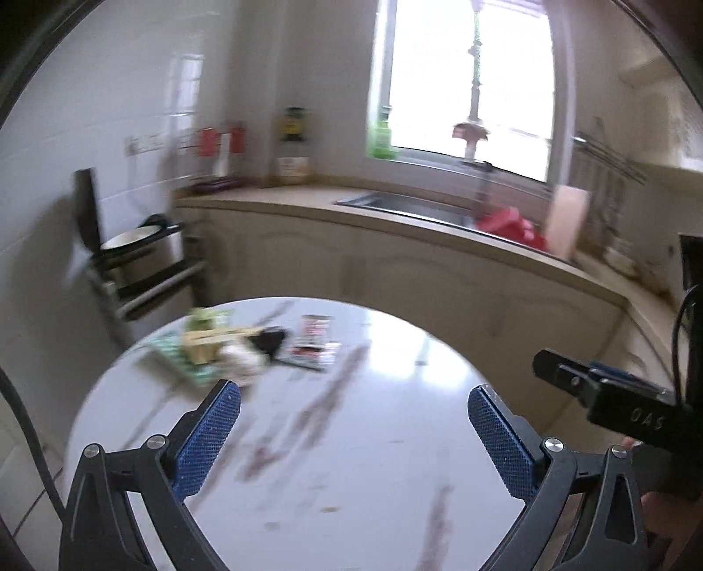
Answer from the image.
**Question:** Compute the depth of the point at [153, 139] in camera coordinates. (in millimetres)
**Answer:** 773 mm

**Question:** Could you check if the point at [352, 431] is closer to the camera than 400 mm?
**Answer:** yes

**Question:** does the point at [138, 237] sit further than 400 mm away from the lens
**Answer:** yes

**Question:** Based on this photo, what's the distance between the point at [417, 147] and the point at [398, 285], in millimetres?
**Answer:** 783 mm

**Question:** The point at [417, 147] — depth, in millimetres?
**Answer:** 1134 mm

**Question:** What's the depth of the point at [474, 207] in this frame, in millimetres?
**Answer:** 1069 mm

